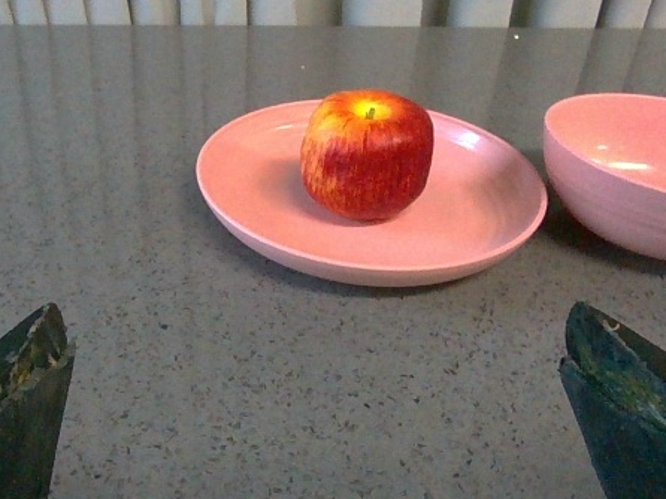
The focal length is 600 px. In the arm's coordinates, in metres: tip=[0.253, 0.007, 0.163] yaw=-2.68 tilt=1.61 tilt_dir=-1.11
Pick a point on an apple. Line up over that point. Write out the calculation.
Apple: pixel (366, 154)
Spot straight below the gripper: below the picture
Error right in the picture ≈ 0.048 m
Error up in the picture ≈ 0.187 m
Picture right, in the arm's axes = (cos(yaw), sin(yaw)) = (cos(-2.68), sin(-2.68)) = (-0.895, -0.445)
Picture up, in the arm's axes = (-sin(yaw), cos(yaw)) = (0.445, -0.895)
Move = error right · picture right + error up · picture up = 0.048 · (-0.895, -0.445) + 0.187 · (0.445, -0.895) = (0.040, -0.189) m
Target = tip + move = (0.253, 0.007) + (0.040, -0.189) = (0.293, -0.182) m
Distance to move = √(0.040² + (-0.189)²) = 0.193 m
Already lined up (within 0.02 m)? 0.193 ≥ 0.02, so no
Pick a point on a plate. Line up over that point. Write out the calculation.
Plate: pixel (254, 191)
Spot straight below the gripper: below the picture
Error right in the picture ≈ -0.005 m
Error up in the picture ≈ 0.233 m
Picture right, in the arm's axes = (cos(yaw), sin(yaw)) = (cos(-2.68), sin(-2.68)) = (-0.895, -0.445)
Picture up, in the arm's axes = (-sin(yaw), cos(yaw)) = (0.445, -0.895)
Move = error right · picture right + error up · picture up = -0.005 · (-0.895, -0.445) + 0.233 · (0.445, -0.895) = (0.108, -0.206) m
Target = tip + move = (0.253, 0.007) + (0.108, -0.206) = (0.361, -0.199) m
Distance to move = √(0.108² + (-0.206)²) = 0.233 m
Already lined up (within 0.02 m)? 0.233 ≥ 0.02, so no
